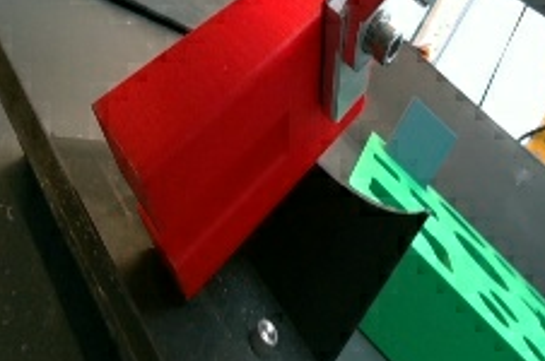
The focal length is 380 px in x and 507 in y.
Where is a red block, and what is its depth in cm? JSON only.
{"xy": [215, 131], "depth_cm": 10.1}
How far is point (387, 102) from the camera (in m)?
0.591
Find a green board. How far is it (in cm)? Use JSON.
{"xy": [483, 345], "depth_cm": 20.1}
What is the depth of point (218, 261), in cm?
13.3
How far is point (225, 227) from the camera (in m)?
0.127
